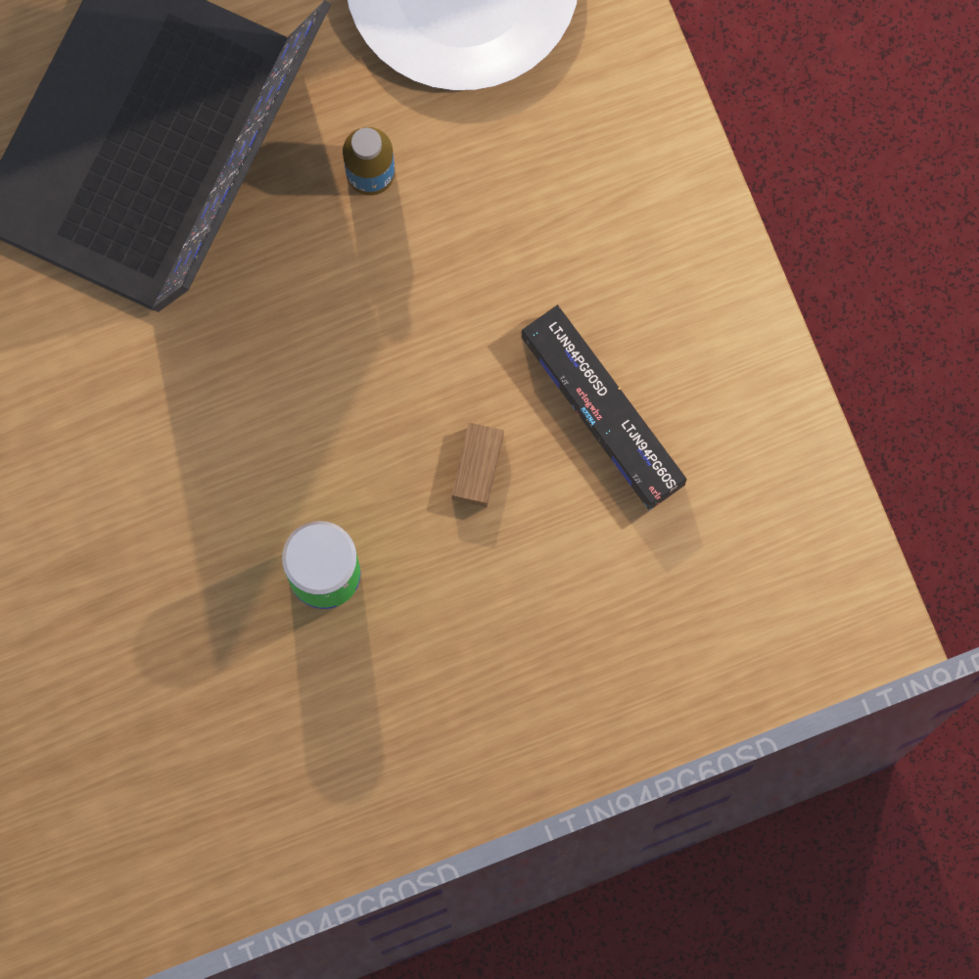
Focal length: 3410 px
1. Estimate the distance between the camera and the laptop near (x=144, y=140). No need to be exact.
357 cm
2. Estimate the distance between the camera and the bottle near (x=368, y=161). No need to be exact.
347 cm
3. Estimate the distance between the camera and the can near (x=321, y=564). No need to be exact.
339 cm
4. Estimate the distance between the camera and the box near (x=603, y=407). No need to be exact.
349 cm
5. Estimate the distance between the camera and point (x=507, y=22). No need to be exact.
360 cm
